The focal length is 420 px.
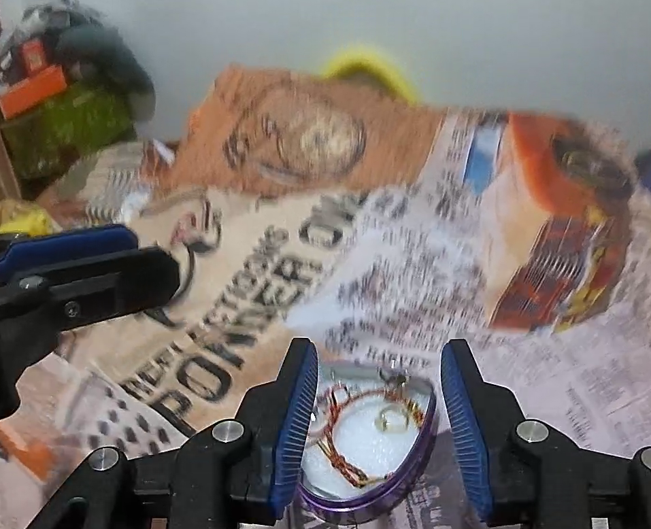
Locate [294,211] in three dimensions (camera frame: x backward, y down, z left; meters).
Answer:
(-0.405, -0.051, 0.031)

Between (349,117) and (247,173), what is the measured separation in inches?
7.15

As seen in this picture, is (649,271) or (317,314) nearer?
(317,314)

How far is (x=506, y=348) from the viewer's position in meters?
0.283

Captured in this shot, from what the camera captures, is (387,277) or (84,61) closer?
(387,277)

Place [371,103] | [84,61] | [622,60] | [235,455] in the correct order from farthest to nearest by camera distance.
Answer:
[84,61]
[622,60]
[371,103]
[235,455]

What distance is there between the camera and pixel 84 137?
1.386 metres

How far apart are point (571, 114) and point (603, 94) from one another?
13.8 centimetres

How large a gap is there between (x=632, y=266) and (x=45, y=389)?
1.724ft

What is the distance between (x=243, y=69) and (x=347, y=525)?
69.3cm

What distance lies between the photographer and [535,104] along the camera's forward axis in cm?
118.5

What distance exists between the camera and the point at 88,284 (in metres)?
0.098

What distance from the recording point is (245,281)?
0.359 meters

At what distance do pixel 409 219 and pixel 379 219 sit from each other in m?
0.034

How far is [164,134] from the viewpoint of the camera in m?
1.673

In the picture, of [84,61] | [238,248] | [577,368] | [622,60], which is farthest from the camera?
[84,61]

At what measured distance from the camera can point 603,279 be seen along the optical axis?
13.28 inches

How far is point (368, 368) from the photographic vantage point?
0.255 m

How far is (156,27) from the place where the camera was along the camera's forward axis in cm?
135.3

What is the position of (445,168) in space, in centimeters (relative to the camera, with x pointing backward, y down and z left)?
(-60.4, -14.5, -18.0)

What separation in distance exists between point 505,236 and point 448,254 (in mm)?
103

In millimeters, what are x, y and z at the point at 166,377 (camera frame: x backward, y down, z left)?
(-279, 80, 115)

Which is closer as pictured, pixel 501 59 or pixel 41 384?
pixel 41 384
